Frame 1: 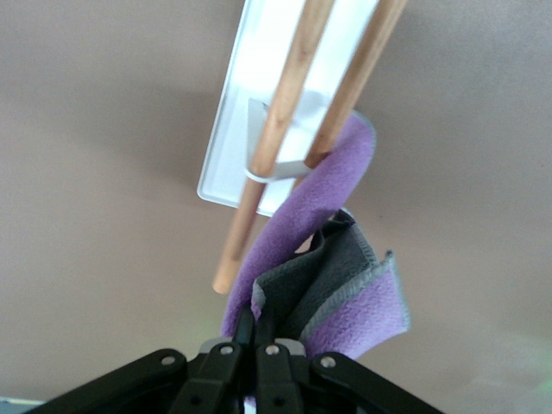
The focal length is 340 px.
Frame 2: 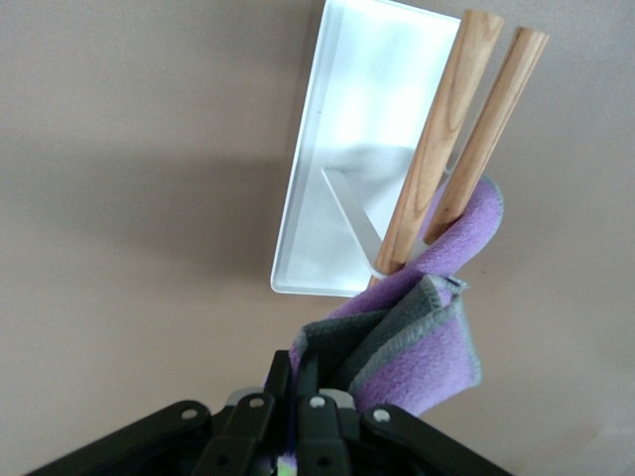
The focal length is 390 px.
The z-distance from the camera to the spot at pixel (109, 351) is 369 mm.
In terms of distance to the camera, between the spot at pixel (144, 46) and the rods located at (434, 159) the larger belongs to the spot at pixel (144, 46).
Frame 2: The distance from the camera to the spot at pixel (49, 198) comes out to 279 mm.
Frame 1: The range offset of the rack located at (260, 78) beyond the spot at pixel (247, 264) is 133 mm.
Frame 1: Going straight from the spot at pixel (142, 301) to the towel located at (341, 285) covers 412 mm.
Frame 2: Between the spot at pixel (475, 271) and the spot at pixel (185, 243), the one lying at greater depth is the spot at pixel (475, 271).
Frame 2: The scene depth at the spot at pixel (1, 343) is 342 mm.
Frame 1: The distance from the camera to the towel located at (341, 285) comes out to 159 mm.
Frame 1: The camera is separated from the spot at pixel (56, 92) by 306 mm.
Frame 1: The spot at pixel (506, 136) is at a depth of 343 mm.
